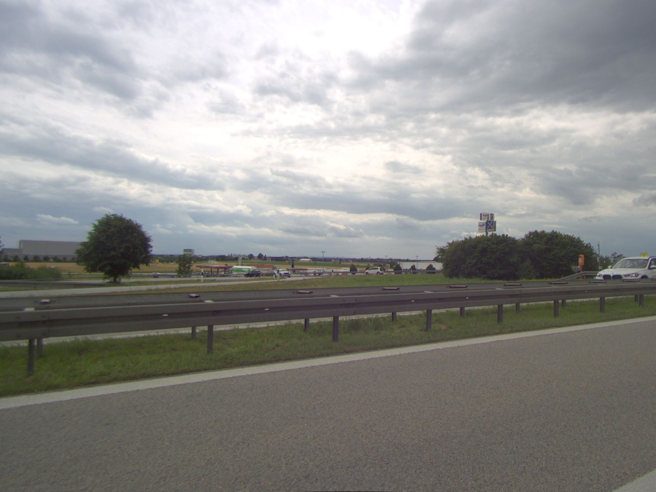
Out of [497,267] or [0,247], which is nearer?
[497,267]

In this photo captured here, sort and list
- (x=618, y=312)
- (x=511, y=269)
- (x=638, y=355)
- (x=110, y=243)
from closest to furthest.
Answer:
(x=638, y=355)
(x=618, y=312)
(x=110, y=243)
(x=511, y=269)

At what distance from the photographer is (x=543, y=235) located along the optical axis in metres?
46.5

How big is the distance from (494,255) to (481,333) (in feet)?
143

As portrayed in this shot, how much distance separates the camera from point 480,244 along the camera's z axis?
156 feet

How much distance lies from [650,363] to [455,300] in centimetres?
305

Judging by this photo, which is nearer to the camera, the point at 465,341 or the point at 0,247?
the point at 465,341

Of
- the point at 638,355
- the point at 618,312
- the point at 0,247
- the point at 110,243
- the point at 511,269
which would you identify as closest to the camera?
the point at 638,355

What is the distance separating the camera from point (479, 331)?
711cm

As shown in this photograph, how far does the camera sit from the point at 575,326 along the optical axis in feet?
25.4

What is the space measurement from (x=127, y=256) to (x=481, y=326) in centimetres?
4614

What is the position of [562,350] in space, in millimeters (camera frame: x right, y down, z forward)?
(3521, 1502, 5851)

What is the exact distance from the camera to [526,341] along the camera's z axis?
21.0 feet

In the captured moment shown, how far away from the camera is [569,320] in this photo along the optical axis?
27.3 ft

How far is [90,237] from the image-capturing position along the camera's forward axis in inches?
1749

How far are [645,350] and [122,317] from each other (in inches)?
292

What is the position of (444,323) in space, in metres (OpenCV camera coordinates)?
(2.33, 1.49, 7.94)

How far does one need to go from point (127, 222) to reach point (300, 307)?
1784 inches

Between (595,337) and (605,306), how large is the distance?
482 cm

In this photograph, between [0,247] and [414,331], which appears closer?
[414,331]

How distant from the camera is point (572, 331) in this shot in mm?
7249

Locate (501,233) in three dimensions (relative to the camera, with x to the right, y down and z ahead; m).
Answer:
(20.38, -1.47, 46.32)

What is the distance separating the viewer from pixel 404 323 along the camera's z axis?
25.7 ft
